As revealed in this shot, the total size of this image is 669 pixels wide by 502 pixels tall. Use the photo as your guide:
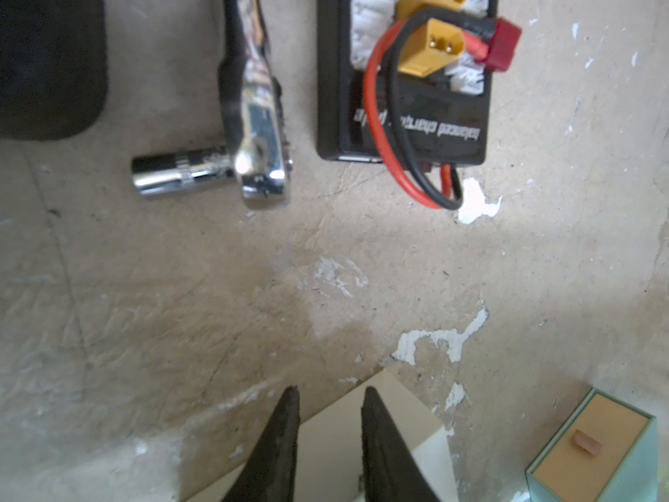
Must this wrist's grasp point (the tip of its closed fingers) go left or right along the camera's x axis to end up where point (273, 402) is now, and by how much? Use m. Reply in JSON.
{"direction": "left", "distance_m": 0.023}

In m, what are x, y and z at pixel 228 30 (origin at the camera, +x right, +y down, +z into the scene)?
(-0.027, -0.051, 0.069)

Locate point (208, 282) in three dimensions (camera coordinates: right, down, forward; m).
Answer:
(-0.041, 0.009, 0.092)

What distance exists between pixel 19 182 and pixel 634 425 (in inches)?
13.59

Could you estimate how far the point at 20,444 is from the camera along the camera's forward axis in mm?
78

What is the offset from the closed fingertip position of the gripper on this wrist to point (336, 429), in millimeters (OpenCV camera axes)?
(1, 15, 13)

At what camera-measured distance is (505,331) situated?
0.17 meters

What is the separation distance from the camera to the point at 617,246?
21.2 cm

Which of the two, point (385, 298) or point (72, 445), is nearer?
point (72, 445)

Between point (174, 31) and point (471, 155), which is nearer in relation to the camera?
point (174, 31)

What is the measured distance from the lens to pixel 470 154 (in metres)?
0.11

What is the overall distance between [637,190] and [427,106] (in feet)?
0.75

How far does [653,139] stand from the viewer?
21.2cm

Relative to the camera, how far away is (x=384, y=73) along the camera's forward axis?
3.42 inches

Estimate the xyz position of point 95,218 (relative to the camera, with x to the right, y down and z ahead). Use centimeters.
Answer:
(-6.6, -0.8, 7.7)

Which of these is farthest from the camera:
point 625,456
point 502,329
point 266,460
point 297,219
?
point 625,456

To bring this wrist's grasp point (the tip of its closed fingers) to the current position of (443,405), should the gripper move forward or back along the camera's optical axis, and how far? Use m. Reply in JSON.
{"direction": "forward", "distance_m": 0.057}

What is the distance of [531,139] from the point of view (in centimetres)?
15.1

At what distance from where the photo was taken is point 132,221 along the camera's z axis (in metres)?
0.08

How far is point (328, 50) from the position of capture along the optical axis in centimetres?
8.8

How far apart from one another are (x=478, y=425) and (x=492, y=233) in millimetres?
109

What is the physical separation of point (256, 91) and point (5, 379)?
0.10 m

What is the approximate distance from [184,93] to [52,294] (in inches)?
2.48

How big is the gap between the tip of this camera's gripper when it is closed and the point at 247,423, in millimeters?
35

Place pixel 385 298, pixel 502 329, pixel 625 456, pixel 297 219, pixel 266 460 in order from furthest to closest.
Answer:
pixel 625 456
pixel 502 329
pixel 385 298
pixel 297 219
pixel 266 460

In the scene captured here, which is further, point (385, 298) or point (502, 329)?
point (502, 329)

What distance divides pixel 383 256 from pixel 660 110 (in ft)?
0.85
